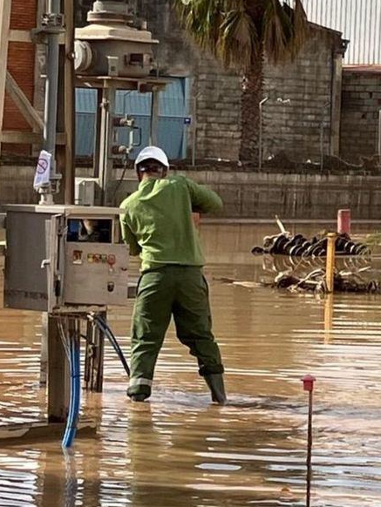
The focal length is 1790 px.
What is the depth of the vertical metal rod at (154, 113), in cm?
1257.8
